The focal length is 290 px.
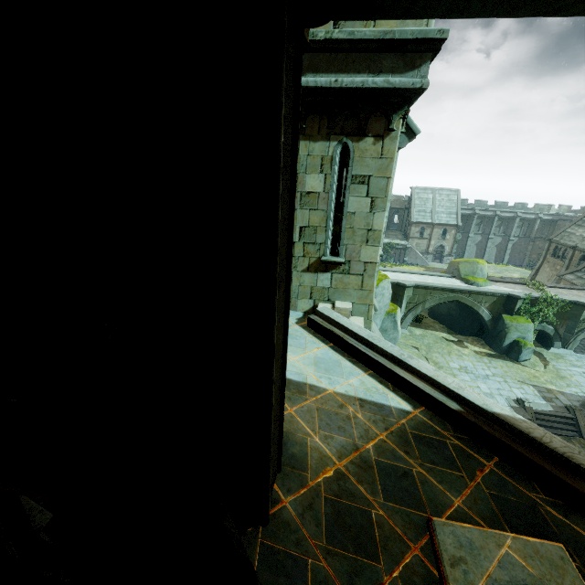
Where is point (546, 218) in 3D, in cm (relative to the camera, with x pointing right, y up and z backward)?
(4745, 1377, -5472)

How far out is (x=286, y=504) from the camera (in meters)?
2.79

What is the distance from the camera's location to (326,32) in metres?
4.51

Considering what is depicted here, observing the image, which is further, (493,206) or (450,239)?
(493,206)

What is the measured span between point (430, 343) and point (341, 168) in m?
17.9

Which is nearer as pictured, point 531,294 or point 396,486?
point 396,486

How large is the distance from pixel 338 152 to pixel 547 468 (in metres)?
5.35

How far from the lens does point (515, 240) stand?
187 ft

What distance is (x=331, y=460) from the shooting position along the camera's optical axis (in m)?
3.24

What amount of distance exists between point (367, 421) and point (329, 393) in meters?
0.66

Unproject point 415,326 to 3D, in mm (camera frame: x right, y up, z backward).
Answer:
(12268, -3420, -29188)

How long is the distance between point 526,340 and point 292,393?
29350 mm

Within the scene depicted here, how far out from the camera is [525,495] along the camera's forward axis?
2.98 metres

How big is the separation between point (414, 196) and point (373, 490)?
199ft

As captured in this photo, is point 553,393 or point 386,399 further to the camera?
point 553,393

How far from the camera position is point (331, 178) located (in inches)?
220

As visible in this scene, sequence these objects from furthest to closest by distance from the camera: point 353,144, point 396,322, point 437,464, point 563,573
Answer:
point 396,322 → point 353,144 → point 437,464 → point 563,573

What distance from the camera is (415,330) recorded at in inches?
1125

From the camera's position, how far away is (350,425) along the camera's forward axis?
146 inches

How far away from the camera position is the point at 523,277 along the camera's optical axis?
5000 cm

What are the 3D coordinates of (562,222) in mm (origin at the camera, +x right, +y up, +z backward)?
(49923, 12924, -54062)

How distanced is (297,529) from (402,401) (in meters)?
2.24

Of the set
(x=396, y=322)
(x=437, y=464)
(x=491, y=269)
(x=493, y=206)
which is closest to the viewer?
(x=437, y=464)
